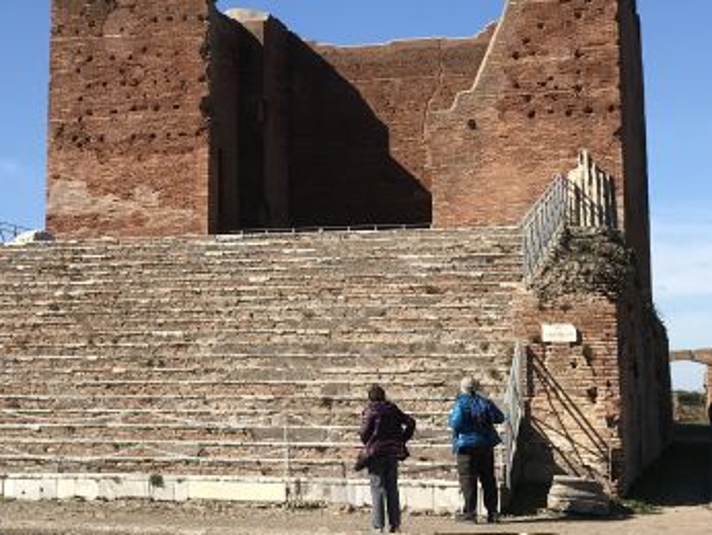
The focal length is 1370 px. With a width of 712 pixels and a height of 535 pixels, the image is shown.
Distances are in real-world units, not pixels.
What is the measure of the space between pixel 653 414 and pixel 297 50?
13.9 metres

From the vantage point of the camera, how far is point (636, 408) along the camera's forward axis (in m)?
16.7

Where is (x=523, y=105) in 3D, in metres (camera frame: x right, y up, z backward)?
(3.08, 2.99, -25.27)

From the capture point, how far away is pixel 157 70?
2654 cm

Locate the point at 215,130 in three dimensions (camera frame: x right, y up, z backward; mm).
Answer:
(-2767, 2682, -26548)

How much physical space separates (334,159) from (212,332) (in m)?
15.3

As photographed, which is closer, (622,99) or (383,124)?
(622,99)

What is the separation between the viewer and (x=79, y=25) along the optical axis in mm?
27047

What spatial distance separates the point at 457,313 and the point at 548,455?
310cm

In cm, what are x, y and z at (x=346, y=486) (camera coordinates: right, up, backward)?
(-9, -194, -1233)

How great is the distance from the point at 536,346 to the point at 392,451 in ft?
12.5

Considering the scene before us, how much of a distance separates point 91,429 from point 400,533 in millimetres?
5239

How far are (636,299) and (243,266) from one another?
17.3 feet

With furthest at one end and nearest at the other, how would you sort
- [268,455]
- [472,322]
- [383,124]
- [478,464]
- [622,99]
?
[383,124] → [622,99] → [472,322] → [268,455] → [478,464]

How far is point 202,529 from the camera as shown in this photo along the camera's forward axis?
9766 mm

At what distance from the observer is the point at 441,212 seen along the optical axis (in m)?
25.7

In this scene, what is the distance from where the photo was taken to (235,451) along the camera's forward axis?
13.4m

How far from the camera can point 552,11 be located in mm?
25203

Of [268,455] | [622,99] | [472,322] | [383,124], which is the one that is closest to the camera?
[268,455]

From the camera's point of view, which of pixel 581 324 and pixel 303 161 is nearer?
pixel 581 324

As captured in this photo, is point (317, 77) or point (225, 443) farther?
point (317, 77)

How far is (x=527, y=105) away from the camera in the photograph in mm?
25227

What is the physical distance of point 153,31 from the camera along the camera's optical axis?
87.3 ft
